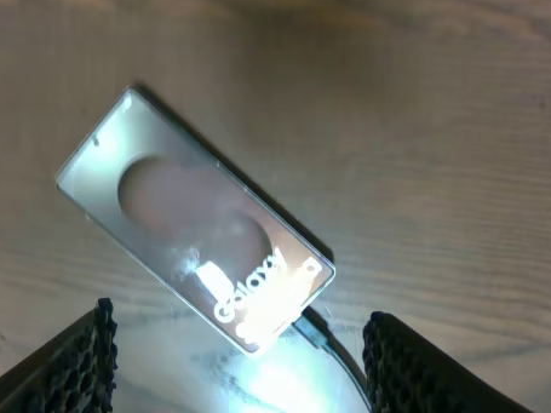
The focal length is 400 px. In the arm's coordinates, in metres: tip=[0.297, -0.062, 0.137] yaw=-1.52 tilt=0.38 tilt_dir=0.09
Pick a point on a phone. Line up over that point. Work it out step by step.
Phone: at (222, 245)
Spot straight below the gripper: (253, 235)
Gap right in the picture ~ -0.019 m
Gap up in the picture ~ -0.007 m
Picture right, in the arm's axes = (cos(yaw), sin(yaw)) = (cos(-1.52), sin(-1.52)) = (0.051, -0.999)
Picture up, in the arm's axes = (-sin(yaw), cos(yaw)) = (0.999, 0.051)
Move = gap right * picture right + gap up * picture up = -0.019 * (0.051, -0.999) + (-0.007) * (0.999, 0.051) = (-0.008, 0.019) m
Goal = tip + move = (0.297, -0.062) + (-0.008, 0.019) = (0.289, -0.043) m
Distance to move = sqrt((-0.008)**2 + 0.019**2) = 0.021 m
Lined up before the move (within 0.02 m)? 0.021 >= 0.02, so no
